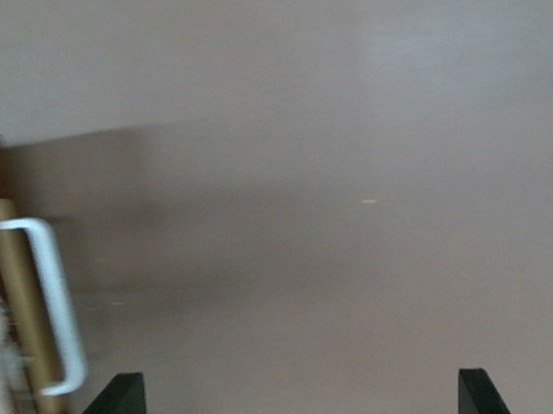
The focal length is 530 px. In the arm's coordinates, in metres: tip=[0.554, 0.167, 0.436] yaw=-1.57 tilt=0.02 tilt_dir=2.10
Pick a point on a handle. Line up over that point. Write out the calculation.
Handle: at (48, 295)
Going straight down, the gripper lands at: (331, 191)
Error right in the image ~ -0.260 m
Error up in the image ~ -0.078 m
Image right, in the arm's axes = (cos(yaw), sin(yaw)) = (cos(-1.57), sin(-1.57)) = (0.001, -1.000)
Image up, in the arm's axes = (-sin(yaw), cos(yaw)) = (1.000, 0.001)
Move = error right * image right + error up * image up = -0.260 * (0.001, -1.000) + (-0.078) * (1.000, 0.001) = (-0.078, 0.260) m
New position = tip + move = (0.554, 0.167) + (-0.078, 0.260) = (0.476, 0.427) m
Distance to move = sqrt((-0.078)**2 + 0.260**2) = 0.271 m
Lined up before moving (within 0.02 m)? 0.271 >= 0.02, so no
